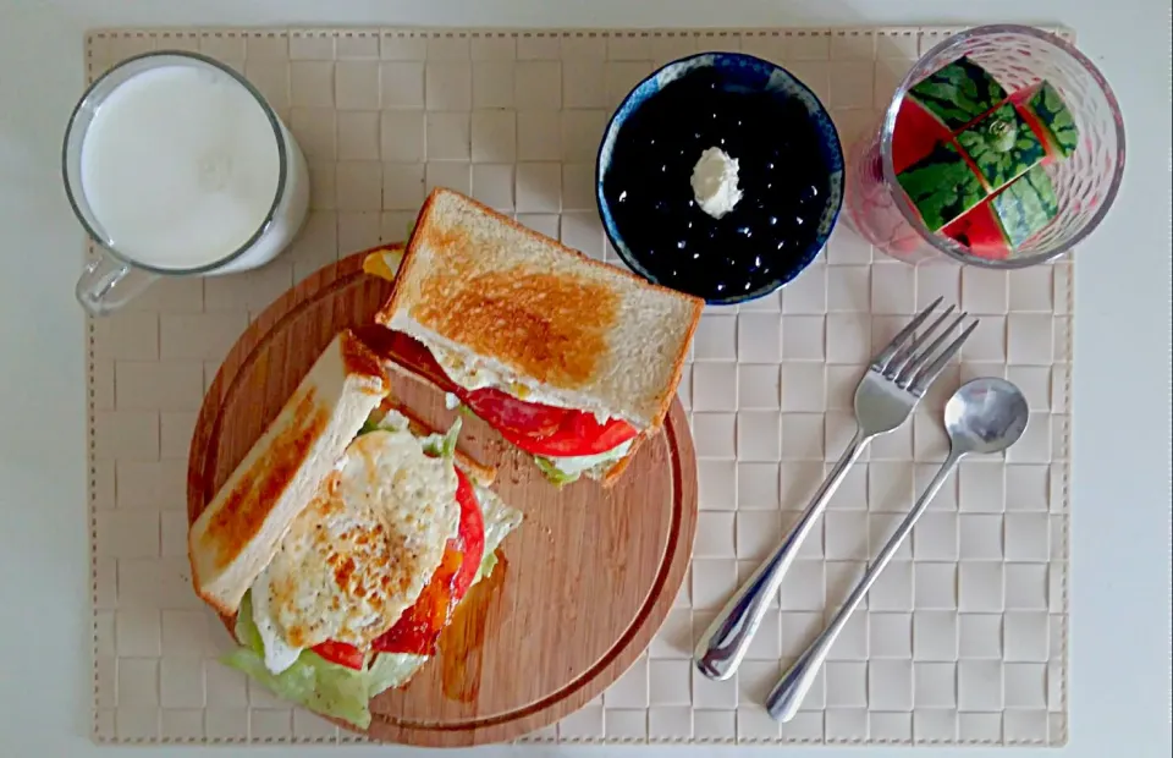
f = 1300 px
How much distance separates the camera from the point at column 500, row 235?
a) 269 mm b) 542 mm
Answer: b
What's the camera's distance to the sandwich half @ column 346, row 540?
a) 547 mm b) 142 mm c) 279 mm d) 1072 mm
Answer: a
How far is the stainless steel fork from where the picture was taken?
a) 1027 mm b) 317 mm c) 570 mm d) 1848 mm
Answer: c
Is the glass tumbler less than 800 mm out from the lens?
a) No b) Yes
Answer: b
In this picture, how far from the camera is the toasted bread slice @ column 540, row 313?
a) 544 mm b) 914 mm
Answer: a
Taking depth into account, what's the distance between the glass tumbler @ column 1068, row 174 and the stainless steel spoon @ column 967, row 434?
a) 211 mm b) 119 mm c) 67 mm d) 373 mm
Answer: b
